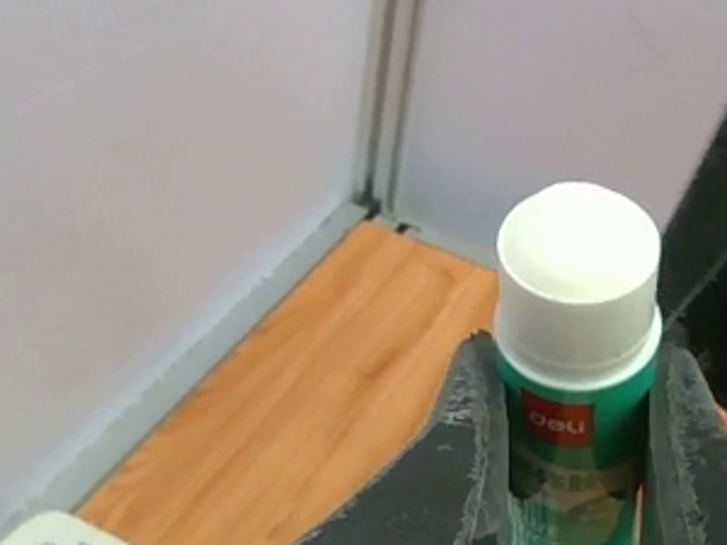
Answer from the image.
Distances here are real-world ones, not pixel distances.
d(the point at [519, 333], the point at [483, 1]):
72 cm
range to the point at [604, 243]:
11 cm
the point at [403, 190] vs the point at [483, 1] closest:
The point at [483, 1]
